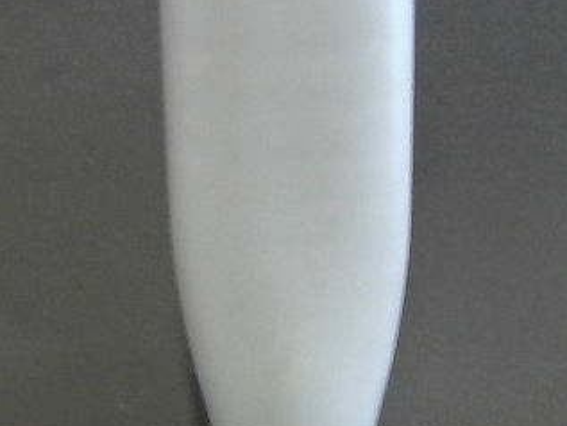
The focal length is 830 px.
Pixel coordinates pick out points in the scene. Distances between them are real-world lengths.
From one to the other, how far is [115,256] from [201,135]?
93 millimetres

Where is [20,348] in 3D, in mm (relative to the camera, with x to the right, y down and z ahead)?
(-71, 37, 220)

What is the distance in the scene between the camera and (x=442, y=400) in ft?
0.76

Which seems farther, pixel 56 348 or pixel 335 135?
pixel 56 348

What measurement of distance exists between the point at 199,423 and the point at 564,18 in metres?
0.14

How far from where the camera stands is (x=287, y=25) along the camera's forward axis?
5.02 inches

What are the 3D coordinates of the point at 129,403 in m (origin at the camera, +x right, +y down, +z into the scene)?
(-0.042, 0.052, 0.225)

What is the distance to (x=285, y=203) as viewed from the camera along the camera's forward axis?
0.425ft

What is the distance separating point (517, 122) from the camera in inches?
8.52

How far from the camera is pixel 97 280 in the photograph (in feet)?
0.71

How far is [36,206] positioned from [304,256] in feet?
0.35

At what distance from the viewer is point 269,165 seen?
0.13 metres

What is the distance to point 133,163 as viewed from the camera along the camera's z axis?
0.21m

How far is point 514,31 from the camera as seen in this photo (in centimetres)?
21.1

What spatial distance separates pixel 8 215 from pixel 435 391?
0.407 ft

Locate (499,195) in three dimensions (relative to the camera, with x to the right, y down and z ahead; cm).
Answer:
(5.6, -0.5, 22.0)

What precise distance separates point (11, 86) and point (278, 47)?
104mm

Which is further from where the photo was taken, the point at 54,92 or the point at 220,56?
the point at 54,92

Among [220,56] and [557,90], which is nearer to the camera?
[220,56]

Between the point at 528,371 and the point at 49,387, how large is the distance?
130 millimetres

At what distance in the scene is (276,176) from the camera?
12.9 cm
